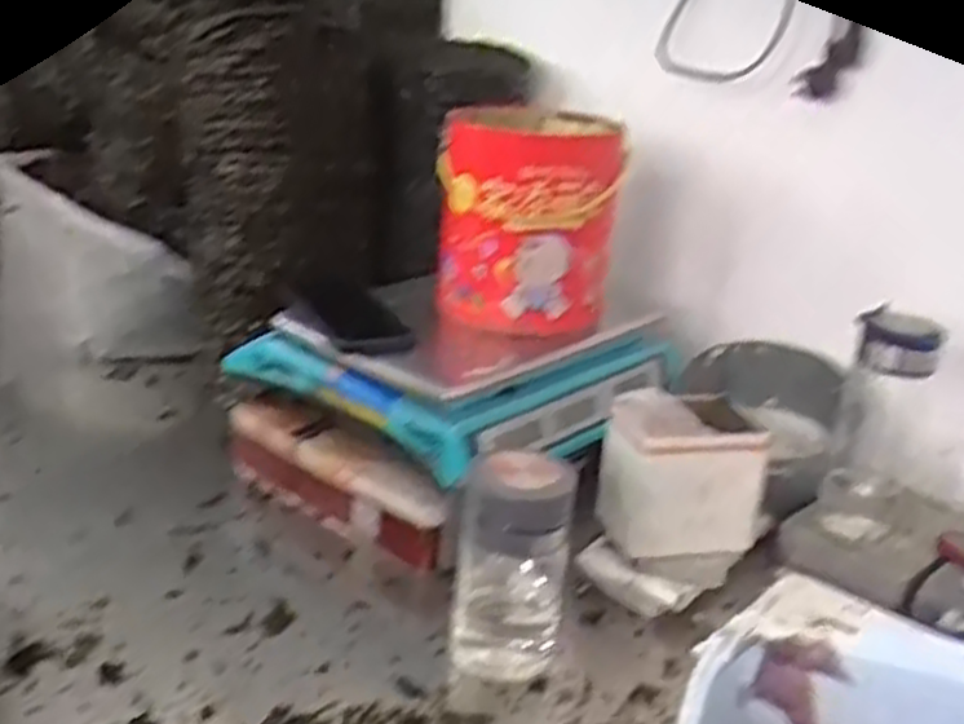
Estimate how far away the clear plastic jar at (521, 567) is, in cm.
74.3
